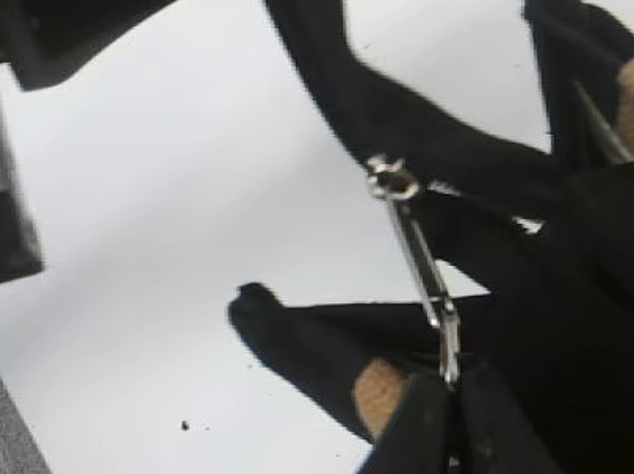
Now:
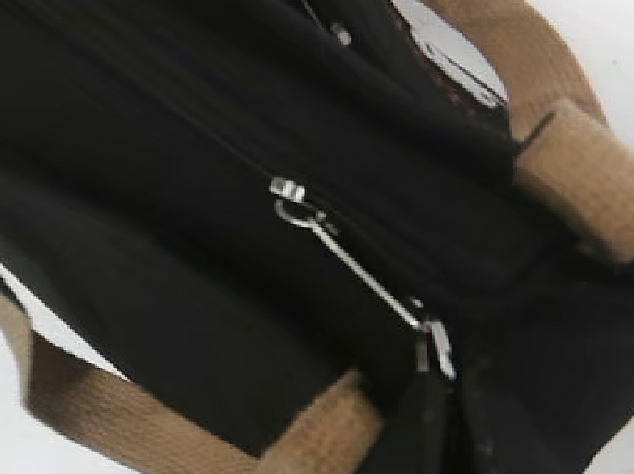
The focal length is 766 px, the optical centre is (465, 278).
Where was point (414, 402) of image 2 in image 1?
on the gripper
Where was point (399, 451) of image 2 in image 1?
on the gripper
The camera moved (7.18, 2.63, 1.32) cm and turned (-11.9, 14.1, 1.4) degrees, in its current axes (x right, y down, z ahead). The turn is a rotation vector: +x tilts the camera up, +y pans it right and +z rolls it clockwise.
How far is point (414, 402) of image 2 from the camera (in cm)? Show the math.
In image 1: it moves with the camera, so can't triangulate
Depth by eye ≈ 10.6 cm
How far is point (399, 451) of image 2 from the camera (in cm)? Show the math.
In image 1: it moves with the camera, so can't triangulate
Depth by eye ≈ 9.3 cm
